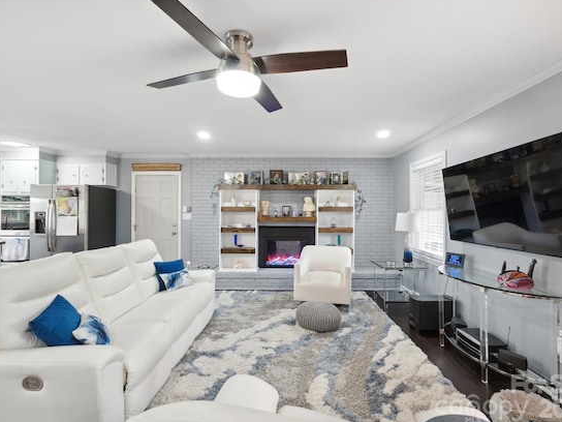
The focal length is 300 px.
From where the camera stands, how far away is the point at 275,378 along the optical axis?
2.40m

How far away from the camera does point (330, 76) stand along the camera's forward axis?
98.5 inches

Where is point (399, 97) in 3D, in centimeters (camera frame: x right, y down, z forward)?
(117, -112, 297)

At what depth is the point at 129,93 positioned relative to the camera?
9.76ft

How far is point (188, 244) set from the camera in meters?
6.00

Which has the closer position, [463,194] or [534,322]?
[534,322]

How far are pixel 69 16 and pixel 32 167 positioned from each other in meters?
4.93

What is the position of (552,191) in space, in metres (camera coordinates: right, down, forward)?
(1.90, -0.13, 2.07)

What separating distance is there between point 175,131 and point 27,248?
3.61m

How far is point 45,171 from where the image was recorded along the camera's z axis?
5.65m

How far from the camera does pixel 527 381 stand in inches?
88.0

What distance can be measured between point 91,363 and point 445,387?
240 centimetres

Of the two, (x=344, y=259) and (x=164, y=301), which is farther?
(x=344, y=259)

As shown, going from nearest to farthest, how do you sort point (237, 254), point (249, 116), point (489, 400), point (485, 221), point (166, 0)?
point (166, 0) → point (489, 400) → point (485, 221) → point (249, 116) → point (237, 254)

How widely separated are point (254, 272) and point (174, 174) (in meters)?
2.56

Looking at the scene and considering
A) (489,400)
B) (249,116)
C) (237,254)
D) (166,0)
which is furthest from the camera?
(237,254)

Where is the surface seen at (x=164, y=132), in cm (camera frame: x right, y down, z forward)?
(-169, -113, 443)

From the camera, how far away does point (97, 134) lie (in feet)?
15.1

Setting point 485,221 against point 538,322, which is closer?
point 538,322

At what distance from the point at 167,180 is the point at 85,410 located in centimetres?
498

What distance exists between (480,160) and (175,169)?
513cm

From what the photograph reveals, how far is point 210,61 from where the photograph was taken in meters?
2.33

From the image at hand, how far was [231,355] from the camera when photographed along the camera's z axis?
2.77 m
